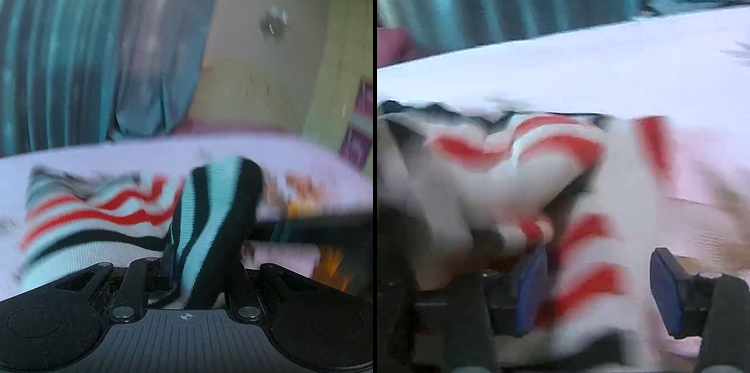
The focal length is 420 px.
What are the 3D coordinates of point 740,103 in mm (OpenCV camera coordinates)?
(131, -61, 293)

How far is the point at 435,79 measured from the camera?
43.2 centimetres

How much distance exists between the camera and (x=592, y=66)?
376 millimetres

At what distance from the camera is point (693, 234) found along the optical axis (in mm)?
223

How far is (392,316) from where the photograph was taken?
0.249ft

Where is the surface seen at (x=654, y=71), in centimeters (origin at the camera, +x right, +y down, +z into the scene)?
(7.8, -9.8, 34.8)

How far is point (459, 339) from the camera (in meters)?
0.07

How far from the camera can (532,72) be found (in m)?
0.39

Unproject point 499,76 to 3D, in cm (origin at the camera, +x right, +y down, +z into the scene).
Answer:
(-6.3, -10.7, 40.0)

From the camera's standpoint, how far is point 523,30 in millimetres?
1416

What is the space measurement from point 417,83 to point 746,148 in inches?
13.49

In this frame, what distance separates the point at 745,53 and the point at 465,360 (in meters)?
0.36

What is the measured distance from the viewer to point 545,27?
1.41 meters

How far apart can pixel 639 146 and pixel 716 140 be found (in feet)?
0.19

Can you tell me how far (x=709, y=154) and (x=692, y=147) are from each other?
13 millimetres

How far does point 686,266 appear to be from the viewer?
0.21 meters
